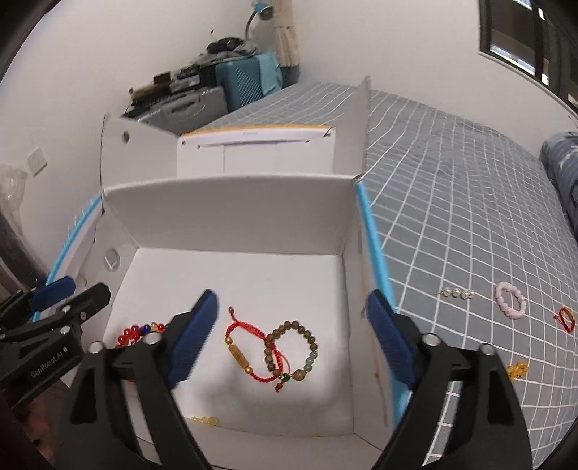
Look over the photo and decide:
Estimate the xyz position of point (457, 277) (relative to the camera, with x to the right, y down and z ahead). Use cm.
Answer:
(23.4, 6.1, 25.3)

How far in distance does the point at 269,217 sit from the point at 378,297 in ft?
0.56

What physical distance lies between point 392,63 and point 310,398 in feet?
4.06

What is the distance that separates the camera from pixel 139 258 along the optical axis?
288mm

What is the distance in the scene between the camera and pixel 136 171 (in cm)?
29.1

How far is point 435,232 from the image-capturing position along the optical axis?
322 mm

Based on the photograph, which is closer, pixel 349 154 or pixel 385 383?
pixel 385 383

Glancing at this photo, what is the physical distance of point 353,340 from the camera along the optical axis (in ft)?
0.64

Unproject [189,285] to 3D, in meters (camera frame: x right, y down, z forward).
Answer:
(-0.137, 0.064, 0.260)

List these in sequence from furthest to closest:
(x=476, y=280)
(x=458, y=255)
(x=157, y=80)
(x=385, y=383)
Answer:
1. (x=157, y=80)
2. (x=458, y=255)
3. (x=476, y=280)
4. (x=385, y=383)

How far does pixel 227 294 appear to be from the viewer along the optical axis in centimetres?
25.2

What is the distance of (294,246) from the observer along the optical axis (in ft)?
0.92

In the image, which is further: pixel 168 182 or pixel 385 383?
pixel 168 182

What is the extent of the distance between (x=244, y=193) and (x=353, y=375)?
215mm

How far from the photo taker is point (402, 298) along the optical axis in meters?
0.24

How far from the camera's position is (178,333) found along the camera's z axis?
0.07m

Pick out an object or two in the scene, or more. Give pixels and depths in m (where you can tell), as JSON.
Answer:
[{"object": "box floor", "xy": [253, 282], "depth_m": 0.264}, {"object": "brown bead bracelet", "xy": [291, 351]}, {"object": "pink bead bracelet", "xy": [510, 304]}, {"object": "grey checked bedspread", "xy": [470, 224], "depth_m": 0.337}, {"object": "red cord bracelet", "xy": [249, 349]}]

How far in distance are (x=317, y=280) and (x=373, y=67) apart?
112.0cm
